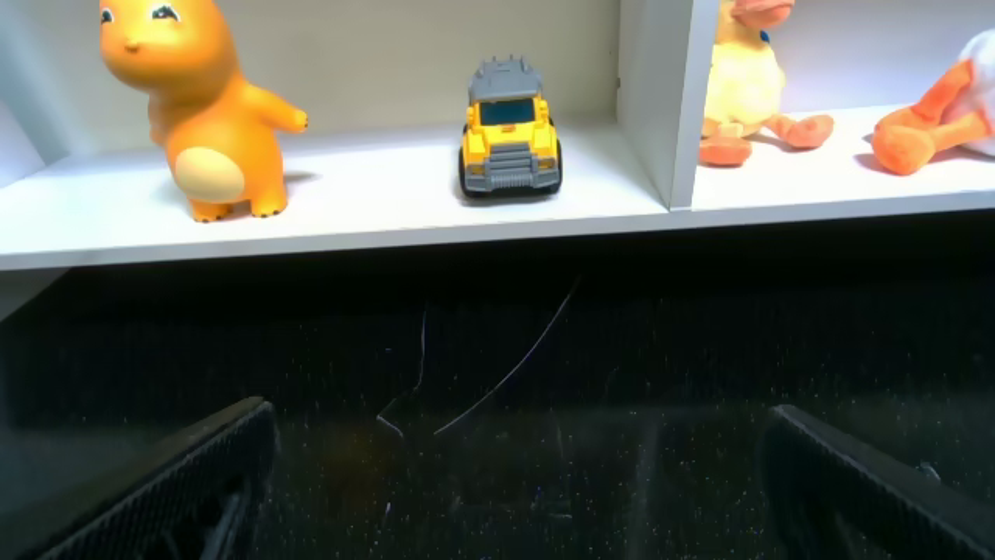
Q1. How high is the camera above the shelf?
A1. About 137 millimetres

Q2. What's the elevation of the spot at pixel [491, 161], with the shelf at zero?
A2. About 31 millimetres

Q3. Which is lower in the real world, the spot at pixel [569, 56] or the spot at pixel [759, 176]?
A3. The spot at pixel [759, 176]

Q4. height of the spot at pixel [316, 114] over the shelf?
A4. About 17 millimetres

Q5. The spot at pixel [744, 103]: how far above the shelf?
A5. About 34 millimetres

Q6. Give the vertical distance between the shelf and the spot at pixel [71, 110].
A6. About 42 millimetres

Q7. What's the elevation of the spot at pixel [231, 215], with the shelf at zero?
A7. About 0 millimetres

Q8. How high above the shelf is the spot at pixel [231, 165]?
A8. About 41 millimetres

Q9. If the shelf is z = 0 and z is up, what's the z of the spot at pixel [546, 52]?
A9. About 51 millimetres

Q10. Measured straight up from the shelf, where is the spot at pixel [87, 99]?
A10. About 51 millimetres

